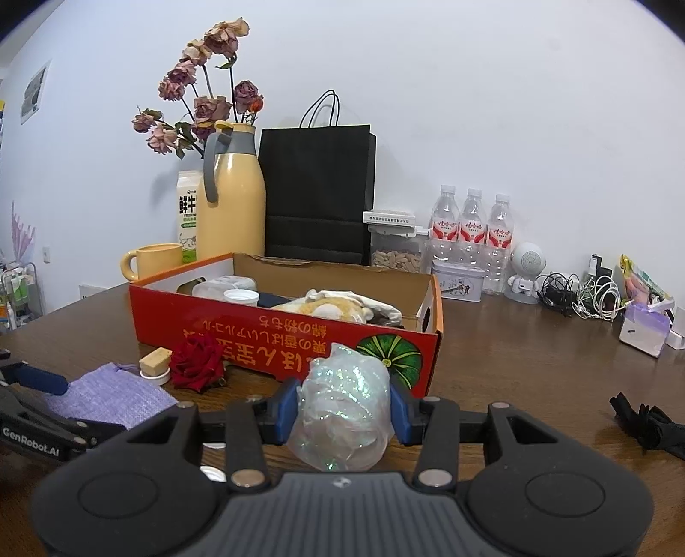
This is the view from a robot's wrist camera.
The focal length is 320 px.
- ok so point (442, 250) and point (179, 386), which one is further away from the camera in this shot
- Point (442, 250)
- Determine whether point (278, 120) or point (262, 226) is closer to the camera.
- Point (262, 226)
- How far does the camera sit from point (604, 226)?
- 58 cm
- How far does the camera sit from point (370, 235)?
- 63 cm
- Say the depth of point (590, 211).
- 58 cm
